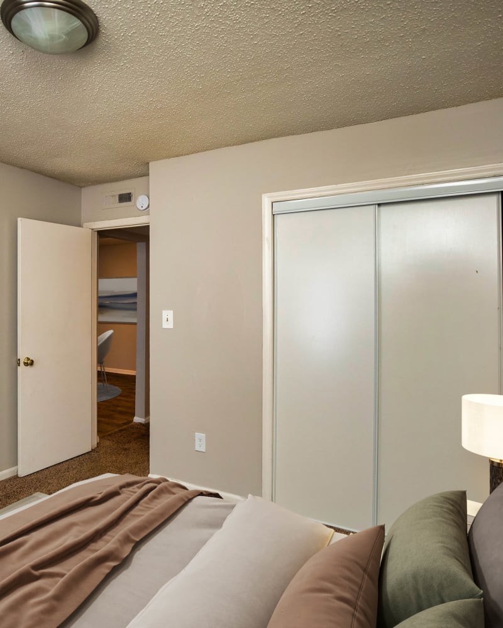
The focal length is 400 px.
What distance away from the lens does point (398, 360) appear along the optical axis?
7.83ft

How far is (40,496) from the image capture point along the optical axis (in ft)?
7.44

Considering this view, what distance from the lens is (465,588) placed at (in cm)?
83

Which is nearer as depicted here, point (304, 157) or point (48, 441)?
point (304, 157)

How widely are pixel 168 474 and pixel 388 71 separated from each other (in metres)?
2.92

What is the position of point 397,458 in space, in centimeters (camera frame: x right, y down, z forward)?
(86, 85, 238)

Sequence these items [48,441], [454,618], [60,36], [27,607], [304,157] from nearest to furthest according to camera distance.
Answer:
1. [454,618]
2. [27,607]
3. [60,36]
4. [304,157]
5. [48,441]

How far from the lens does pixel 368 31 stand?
1.61 m

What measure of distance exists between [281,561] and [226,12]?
1.84m

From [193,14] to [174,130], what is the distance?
108 cm

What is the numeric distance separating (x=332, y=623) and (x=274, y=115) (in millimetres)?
2336

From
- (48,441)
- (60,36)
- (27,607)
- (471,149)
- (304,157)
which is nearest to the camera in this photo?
(27,607)

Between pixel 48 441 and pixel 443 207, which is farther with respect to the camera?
pixel 48 441

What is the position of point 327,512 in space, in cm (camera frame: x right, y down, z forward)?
(48, 125, 255)

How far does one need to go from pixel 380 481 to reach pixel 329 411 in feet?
1.63

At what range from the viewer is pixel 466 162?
2.20 meters

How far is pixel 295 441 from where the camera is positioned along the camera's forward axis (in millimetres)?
2631

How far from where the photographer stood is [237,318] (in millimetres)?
2814

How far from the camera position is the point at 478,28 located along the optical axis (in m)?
1.60

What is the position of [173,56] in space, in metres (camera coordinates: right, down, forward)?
(-0.34, -1.11, 1.75)

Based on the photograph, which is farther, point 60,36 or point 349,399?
point 349,399

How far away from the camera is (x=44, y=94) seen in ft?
6.78

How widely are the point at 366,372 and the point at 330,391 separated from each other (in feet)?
0.85
